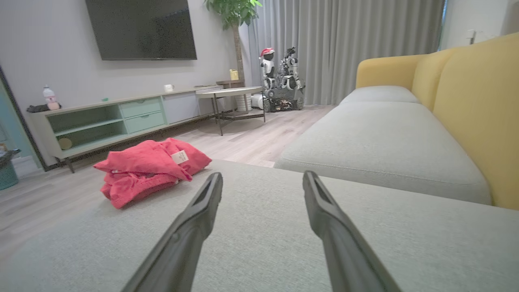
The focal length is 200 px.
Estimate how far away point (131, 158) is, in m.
0.402
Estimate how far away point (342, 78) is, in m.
3.314
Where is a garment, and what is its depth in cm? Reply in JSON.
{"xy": [149, 168], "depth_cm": 40.6}
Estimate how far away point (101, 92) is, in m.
1.957
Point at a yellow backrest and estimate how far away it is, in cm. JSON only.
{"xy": [474, 106], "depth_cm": 63.2}
